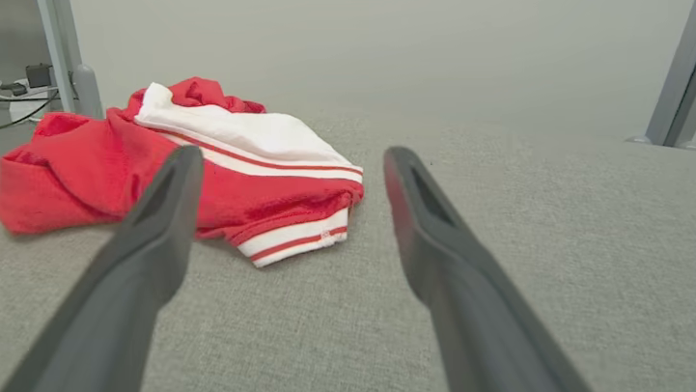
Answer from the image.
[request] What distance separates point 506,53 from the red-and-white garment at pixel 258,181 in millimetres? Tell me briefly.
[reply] Just about 515 millimeters.
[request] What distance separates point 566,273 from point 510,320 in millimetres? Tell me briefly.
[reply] Just about 231 millimeters.
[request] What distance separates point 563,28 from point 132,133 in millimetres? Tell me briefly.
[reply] Just about 585 millimeters.
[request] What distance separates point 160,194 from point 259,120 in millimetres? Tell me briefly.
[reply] Just about 265 millimeters.
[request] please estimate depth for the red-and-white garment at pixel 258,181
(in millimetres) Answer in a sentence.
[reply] The red-and-white garment at pixel 258,181 sits about 292 millimeters away.
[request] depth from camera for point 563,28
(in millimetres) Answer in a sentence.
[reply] Point 563,28 sits about 641 millimeters away.
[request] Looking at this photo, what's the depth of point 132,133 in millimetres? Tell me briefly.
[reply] 298 millimeters.
